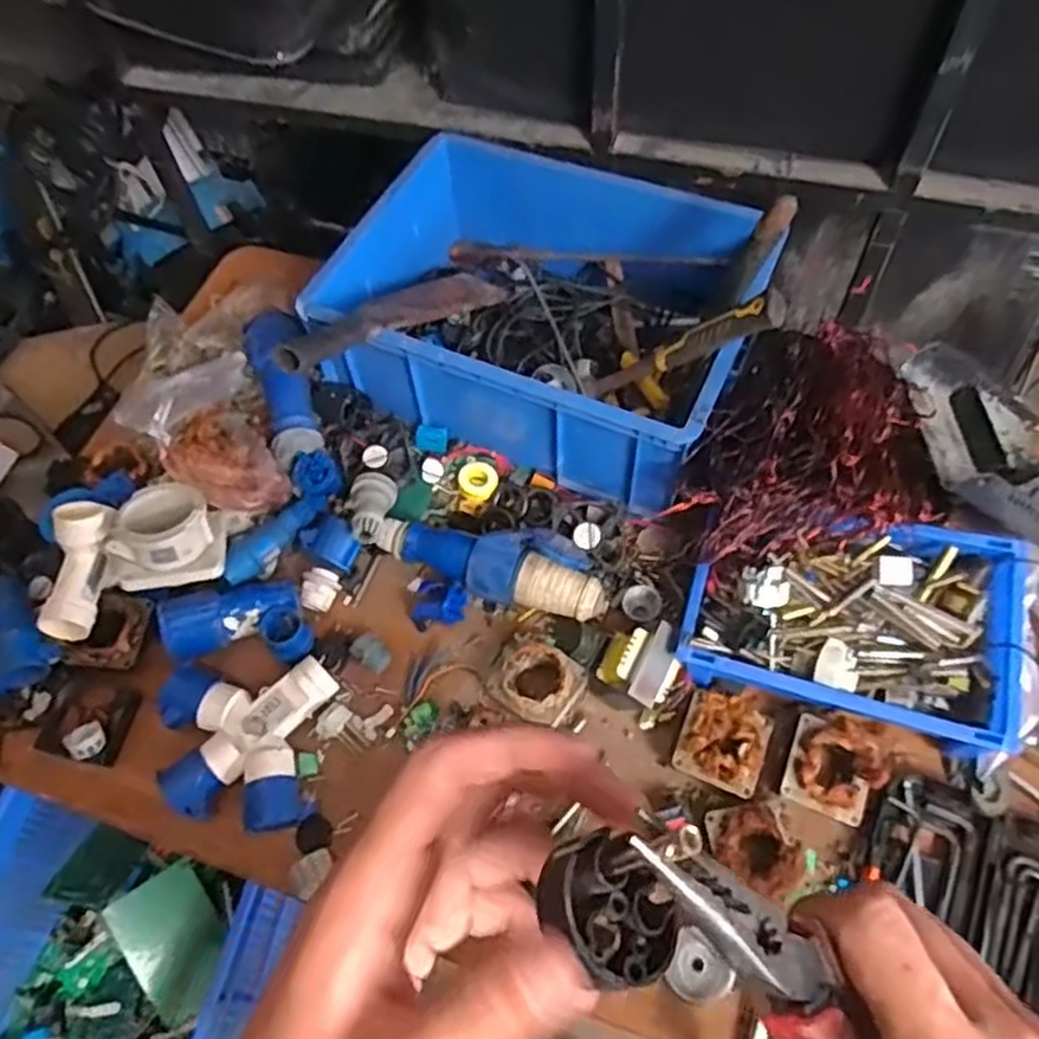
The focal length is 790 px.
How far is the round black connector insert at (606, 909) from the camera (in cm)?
20.2
